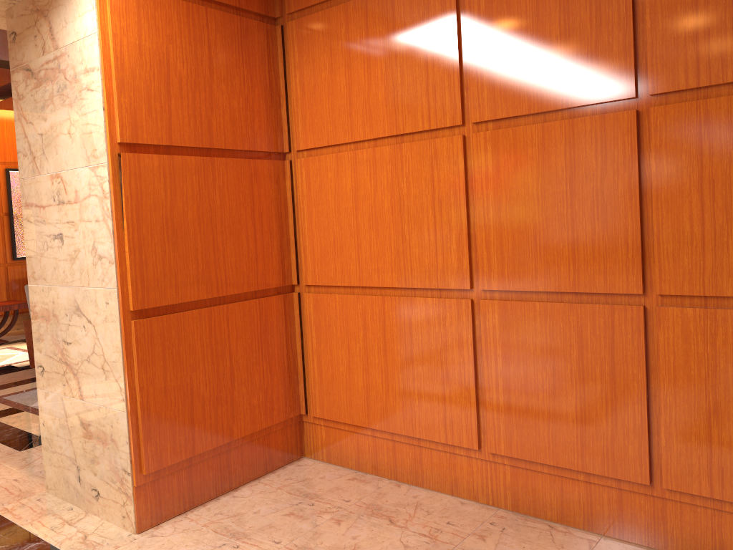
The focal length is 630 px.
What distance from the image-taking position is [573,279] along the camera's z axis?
2.78 m

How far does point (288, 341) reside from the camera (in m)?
3.82

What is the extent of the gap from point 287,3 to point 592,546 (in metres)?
3.23

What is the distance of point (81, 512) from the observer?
3359 millimetres

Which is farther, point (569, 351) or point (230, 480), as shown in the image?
point (230, 480)

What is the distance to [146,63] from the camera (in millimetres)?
3103

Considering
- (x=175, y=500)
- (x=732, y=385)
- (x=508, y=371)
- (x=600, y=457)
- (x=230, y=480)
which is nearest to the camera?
(x=732, y=385)

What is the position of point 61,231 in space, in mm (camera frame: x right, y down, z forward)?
(-1595, -94, 3313)

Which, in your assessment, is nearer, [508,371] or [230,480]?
[508,371]

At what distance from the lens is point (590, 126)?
8.79 feet

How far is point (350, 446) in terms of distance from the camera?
12.2 ft

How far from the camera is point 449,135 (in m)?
3.13

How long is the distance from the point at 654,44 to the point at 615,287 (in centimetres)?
98

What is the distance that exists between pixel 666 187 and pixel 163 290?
234 centimetres

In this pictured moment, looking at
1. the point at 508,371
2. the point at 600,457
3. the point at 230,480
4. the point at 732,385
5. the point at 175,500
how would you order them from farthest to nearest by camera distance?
1. the point at 230,480
2. the point at 175,500
3. the point at 508,371
4. the point at 600,457
5. the point at 732,385

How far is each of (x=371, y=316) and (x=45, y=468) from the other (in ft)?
6.80

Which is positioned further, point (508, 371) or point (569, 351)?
point (508, 371)

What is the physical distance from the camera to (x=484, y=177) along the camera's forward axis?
3006 millimetres

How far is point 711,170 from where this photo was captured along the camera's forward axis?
2411 mm

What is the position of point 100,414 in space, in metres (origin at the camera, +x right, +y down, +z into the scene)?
(-1.34, 0.83, 3.20)

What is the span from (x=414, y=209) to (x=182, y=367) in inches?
56.6

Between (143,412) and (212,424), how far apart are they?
17.0 inches

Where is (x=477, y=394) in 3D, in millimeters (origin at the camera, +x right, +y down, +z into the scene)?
(547, 715, 3137)
